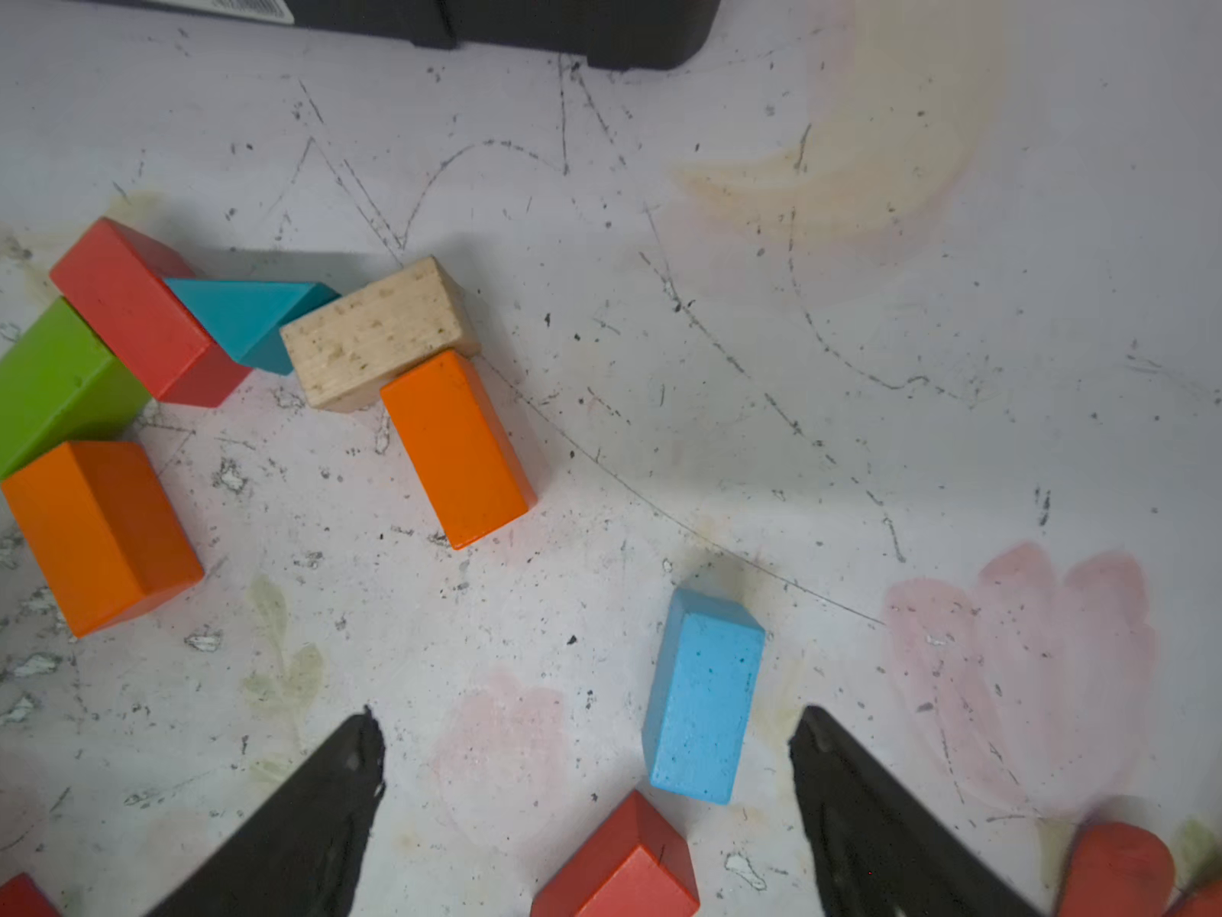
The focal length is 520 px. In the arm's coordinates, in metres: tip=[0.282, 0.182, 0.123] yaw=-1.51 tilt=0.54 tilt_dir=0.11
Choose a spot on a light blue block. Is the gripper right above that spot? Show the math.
Light blue block: at (706, 698)
Where the gripper would land: (590, 610)
Offset right in the picture ≈ 0.041 m
Offset up in the picture ≈ -0.022 m
Picture right, in the arm's axes = (cos(yaw), sin(yaw)) = (cos(-1.51), sin(-1.51)) = (0.061, -0.998)
Picture up, in the arm's axes = (-sin(yaw), cos(yaw)) = (0.998, 0.061)
Move = offset right × picture right + offset up × picture up = 0.041 × (0.061, -0.998) + (-0.022) × (0.998, 0.061) = (-0.019, -0.042) m
Goal = tip + move = (0.282, 0.182) + (-0.019, -0.042) = (0.263, 0.140) m
Distance to move = √((-0.019)² + (-0.042)²) = 0.046 m
Lined up (within 0.02 m)? 0.046 ≥ 0.02, so no
